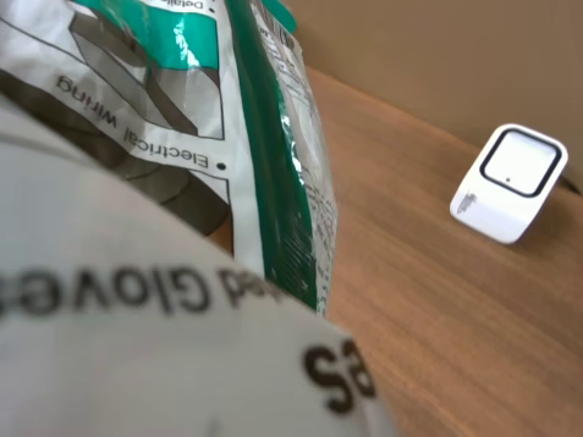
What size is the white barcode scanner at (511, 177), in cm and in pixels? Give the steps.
Actual span ≈ 14.0 cm
Endpoints: (479, 231), (538, 133)
Apparent span = √((538 − 479)² + (231 − 133)²) = 114 px
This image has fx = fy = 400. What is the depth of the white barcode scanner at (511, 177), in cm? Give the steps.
Distance from the camera = focal length × actual span / apparent span = 400 × 14.0 / 114 = 49.1 cm
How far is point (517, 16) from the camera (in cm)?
46.8
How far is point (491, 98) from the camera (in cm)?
55.0
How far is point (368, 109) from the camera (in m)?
0.657
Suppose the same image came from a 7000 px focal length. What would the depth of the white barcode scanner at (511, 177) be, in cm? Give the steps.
Distance from the camera = focal length × actual span / apparent span = 7000 × 14.0 / 114 = 859.6 cm
